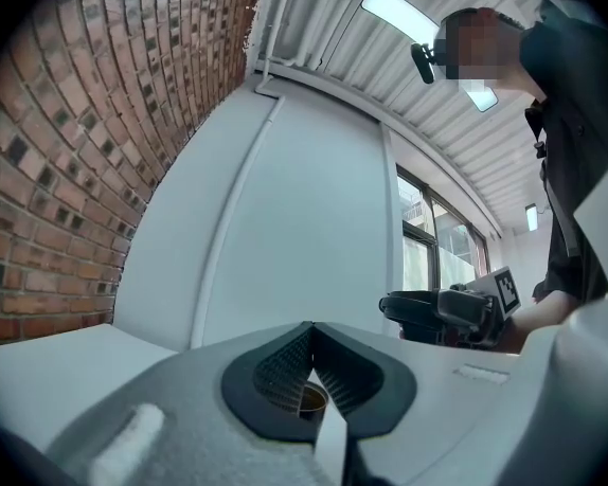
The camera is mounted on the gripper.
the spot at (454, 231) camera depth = 1.917 m
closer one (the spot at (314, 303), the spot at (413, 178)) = The spot at (314, 303)
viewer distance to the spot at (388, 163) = 1.100 m
